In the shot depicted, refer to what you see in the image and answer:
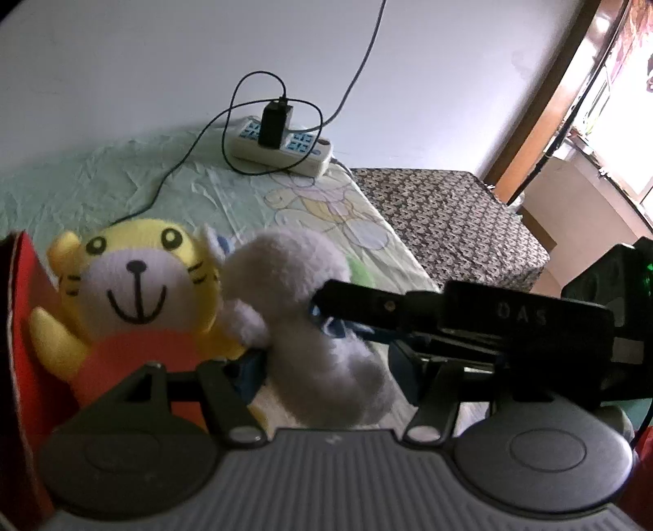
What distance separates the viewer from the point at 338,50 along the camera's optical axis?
0.480 meters

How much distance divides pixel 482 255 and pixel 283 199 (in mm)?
540

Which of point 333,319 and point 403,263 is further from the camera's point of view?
point 403,263

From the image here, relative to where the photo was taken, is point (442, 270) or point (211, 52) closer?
point (211, 52)

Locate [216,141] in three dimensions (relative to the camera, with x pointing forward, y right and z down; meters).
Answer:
(0.458, -0.204, -0.220)

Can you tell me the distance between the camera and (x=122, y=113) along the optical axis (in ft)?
1.196

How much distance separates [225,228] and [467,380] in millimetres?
325

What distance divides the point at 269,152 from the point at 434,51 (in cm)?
50.2

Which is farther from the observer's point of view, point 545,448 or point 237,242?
point 237,242

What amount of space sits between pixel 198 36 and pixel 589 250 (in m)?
2.427

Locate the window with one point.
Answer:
(624,102)

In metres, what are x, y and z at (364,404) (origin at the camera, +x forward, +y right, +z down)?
(0.117, 0.012, 0.056)

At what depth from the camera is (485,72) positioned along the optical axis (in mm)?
675

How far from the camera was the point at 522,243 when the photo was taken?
83.9cm

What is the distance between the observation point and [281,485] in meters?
0.043

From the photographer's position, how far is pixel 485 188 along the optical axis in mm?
995

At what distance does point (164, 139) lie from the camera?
0.429m

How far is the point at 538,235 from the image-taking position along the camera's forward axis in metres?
1.959
